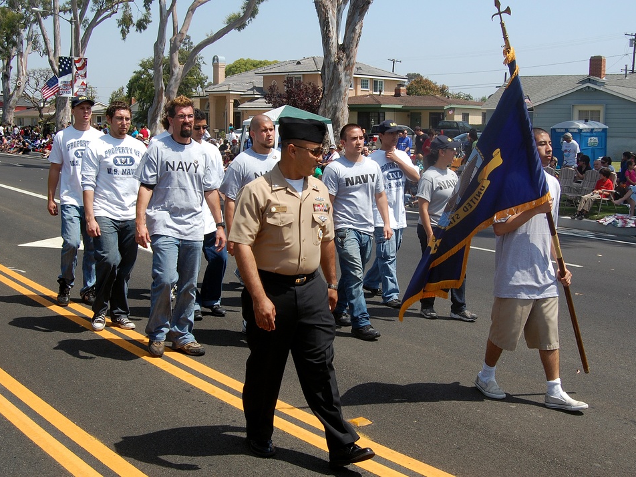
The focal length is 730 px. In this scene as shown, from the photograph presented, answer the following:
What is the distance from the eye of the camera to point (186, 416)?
15.6 feet

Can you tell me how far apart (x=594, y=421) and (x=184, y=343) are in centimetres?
319

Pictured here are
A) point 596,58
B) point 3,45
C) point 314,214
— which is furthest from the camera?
point 3,45

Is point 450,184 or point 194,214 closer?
point 194,214

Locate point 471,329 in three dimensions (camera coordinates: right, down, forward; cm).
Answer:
(150, 89, 717)

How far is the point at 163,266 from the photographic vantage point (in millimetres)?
5781

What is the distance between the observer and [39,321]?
700 centimetres

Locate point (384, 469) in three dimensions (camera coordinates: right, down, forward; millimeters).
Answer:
(367, 1278, 4054)

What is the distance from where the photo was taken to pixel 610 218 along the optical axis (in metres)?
15.9

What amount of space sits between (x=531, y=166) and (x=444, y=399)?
5.67 feet

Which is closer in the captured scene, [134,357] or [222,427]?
[222,427]

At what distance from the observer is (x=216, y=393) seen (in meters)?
5.19

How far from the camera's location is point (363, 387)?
5417mm

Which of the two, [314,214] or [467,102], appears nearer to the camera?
[314,214]

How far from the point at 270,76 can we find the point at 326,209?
61202mm

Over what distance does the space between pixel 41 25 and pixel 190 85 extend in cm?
3232

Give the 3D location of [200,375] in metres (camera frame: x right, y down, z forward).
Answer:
(-0.89, 1.04, 5.57)

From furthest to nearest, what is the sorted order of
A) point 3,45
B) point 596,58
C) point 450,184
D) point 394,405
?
point 3,45
point 596,58
point 450,184
point 394,405

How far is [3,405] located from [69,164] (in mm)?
3336

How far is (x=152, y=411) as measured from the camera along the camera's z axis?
190 inches

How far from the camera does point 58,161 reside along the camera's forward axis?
7.64m

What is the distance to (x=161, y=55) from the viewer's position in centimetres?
3402

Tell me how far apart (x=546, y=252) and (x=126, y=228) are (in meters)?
3.84
